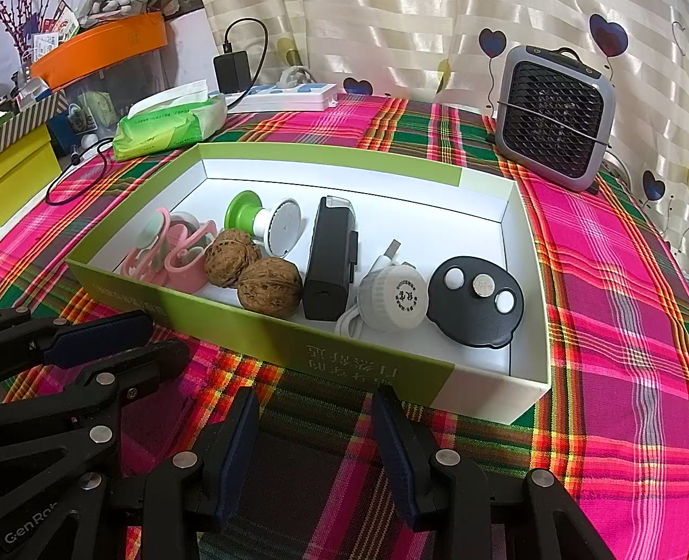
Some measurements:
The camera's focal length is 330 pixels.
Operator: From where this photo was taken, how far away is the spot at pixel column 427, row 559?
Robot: Somewhere near 0.082 metres.
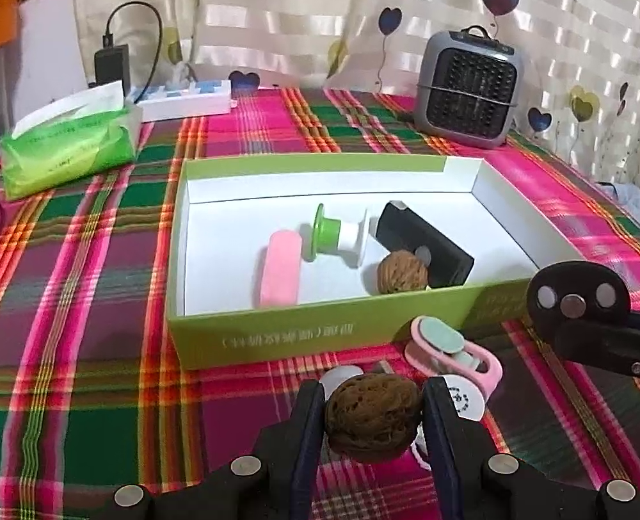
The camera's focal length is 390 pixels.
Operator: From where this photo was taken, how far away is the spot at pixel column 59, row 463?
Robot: Somewhere near 0.128 metres.
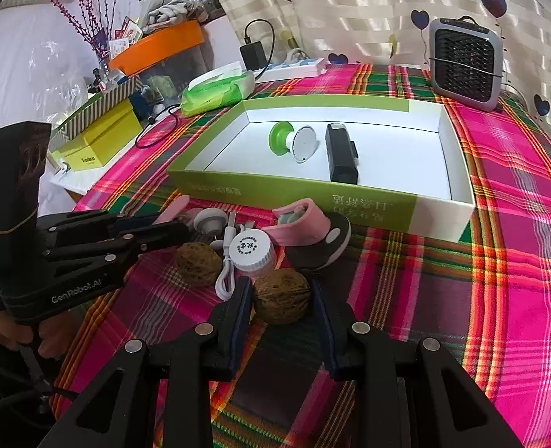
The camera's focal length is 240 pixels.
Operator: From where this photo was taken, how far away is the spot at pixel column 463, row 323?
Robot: Somewhere near 0.093 metres.
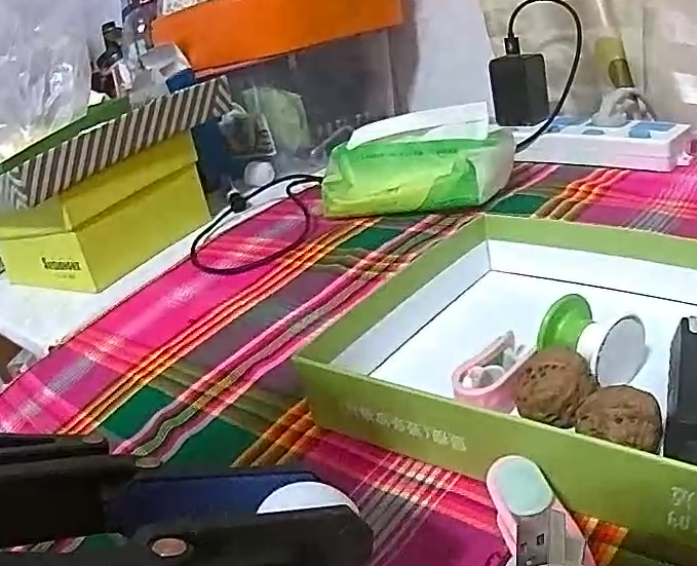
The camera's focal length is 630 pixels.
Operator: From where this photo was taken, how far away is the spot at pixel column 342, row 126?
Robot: Somewhere near 0.711 metres.
